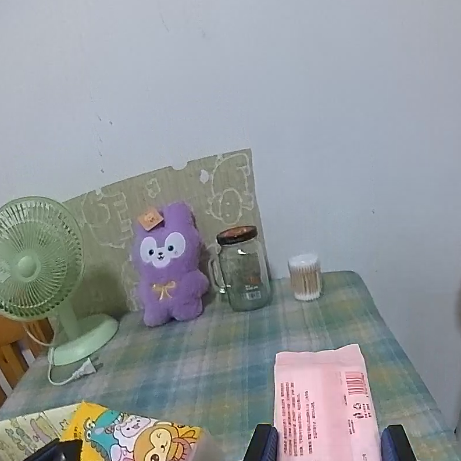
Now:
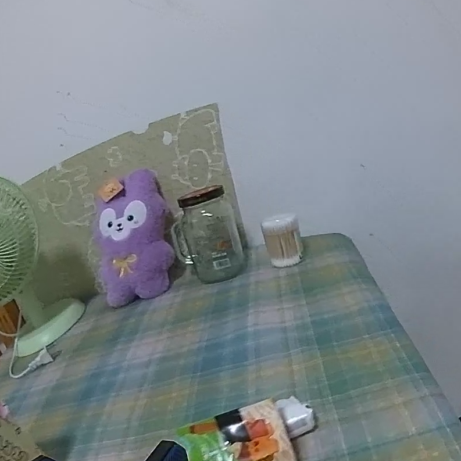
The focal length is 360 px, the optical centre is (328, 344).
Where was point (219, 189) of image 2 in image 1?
[254, 231]
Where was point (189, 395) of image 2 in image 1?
[241, 406]
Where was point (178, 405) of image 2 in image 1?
[232, 414]
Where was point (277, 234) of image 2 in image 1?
[302, 273]
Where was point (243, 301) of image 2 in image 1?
[275, 329]
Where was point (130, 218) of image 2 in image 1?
[170, 248]
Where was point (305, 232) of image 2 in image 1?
[322, 270]
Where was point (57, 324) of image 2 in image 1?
[94, 337]
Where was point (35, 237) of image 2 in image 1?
[81, 257]
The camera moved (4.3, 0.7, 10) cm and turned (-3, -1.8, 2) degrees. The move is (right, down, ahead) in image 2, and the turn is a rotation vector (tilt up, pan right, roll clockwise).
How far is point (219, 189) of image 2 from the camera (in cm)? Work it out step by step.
Same point in image 1: (254, 231)
Lens distortion: too large to triangulate
Estimated depth ≈ 46.9 cm
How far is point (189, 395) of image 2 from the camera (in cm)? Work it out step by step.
Same point in image 1: (241, 406)
Lens distortion: too large to triangulate
Estimated depth ≈ 32.0 cm
